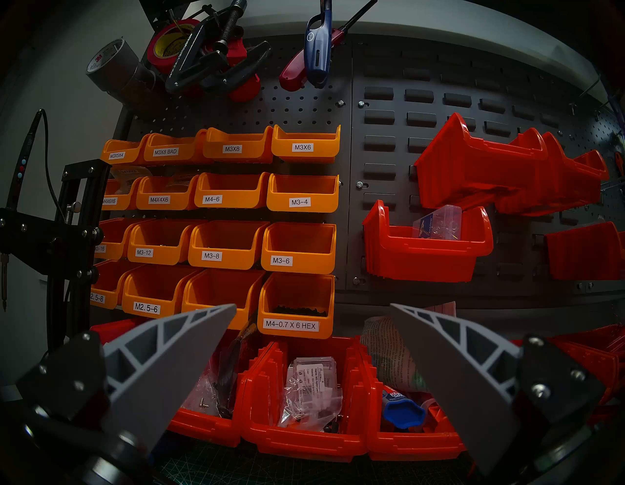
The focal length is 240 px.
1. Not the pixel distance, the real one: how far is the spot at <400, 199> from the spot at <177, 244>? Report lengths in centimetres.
36.3 cm
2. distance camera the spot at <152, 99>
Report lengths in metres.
0.399 m
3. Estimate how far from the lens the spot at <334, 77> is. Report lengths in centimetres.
40.7 cm
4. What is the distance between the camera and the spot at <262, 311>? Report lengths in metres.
0.286 m
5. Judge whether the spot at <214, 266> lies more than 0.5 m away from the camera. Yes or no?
No
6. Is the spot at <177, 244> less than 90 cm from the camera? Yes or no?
Yes
